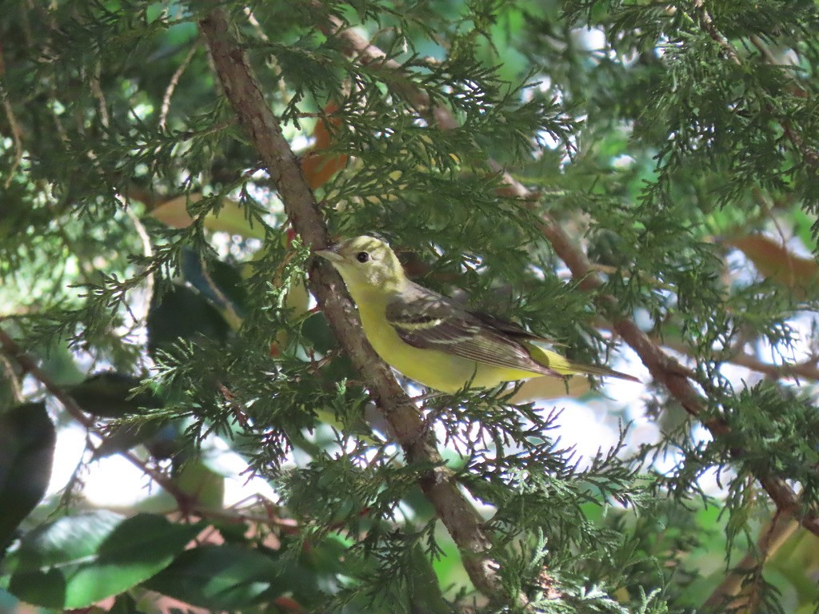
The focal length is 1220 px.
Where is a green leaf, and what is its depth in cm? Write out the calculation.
Pixel: (93, 556)
Edge pixels: (11, 578), (201, 527)
Size in pixels = sqrt((201 - 11)**2 + (578 - 527)**2) = 197 px
Real size ~ 9.0 cm
Distance from the camera = focal length * real size / size in pixels = 1220 * 9.0 / 197 = 55.7 cm
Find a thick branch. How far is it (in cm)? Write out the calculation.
Pixel: (343, 308)
Edge pixels: (208, 17), (495, 599)
Size in pixels = sqrt((495 - 208)**2 + (599 - 17)**2) = 649 px
Real size ~ 27.5 cm
Distance from the camera = focal length * real size / size in pixels = 1220 * 27.5 / 649 = 51.7 cm
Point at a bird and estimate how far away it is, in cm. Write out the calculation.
Pixel: (438, 328)
Edge pixels: (313, 252), (637, 380)
Size in pixels = sqrt((637 - 313)**2 + (380 - 252)**2) = 348 px
Real size ~ 17.2 cm
Distance from the camera = focal length * real size / size in pixels = 1220 * 17.2 / 348 = 60.3 cm
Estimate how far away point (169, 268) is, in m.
0.520
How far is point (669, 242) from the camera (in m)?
0.572
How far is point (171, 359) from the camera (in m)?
0.514
